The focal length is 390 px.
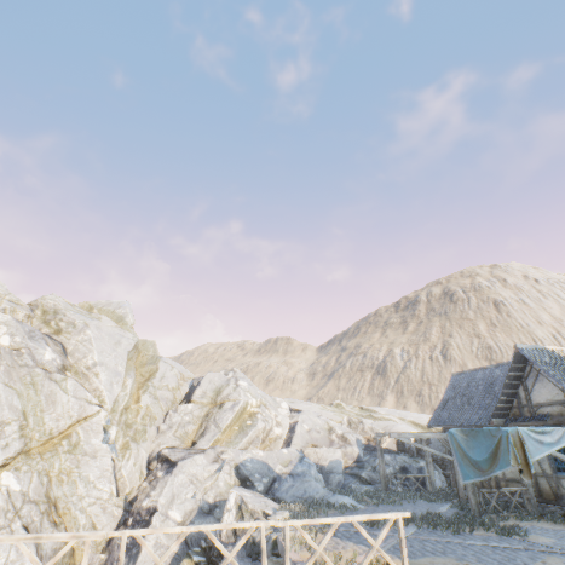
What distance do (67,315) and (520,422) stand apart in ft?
83.9

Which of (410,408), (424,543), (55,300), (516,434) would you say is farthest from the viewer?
(410,408)

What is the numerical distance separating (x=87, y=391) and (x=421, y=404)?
66.1m

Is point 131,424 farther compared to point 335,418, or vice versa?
point 335,418

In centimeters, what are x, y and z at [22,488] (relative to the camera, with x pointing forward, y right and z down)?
(1642, -1103, 863)

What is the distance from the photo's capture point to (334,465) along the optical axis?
968 inches

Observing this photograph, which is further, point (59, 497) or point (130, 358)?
point (130, 358)

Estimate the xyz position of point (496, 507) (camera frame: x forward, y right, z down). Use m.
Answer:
(16.21, 8.25, 8.68)

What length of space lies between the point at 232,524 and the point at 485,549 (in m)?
8.17

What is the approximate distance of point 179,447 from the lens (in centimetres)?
2220

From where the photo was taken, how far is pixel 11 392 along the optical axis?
18193 mm

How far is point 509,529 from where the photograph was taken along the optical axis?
43.5 feet

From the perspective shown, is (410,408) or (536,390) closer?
(536,390)

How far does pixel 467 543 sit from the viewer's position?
12.2m

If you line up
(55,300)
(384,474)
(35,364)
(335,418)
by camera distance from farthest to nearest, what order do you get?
(335,418) → (55,300) → (384,474) → (35,364)

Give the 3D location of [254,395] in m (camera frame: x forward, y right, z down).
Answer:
(27.39, -2.04, 7.71)

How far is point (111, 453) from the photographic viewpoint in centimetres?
2014

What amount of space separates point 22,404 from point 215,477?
10.1 m

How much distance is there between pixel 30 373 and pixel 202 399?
10471 millimetres

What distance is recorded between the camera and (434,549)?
11.6 meters

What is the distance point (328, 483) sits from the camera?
2358 cm

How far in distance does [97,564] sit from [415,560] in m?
13.7

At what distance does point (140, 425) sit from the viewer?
901 inches
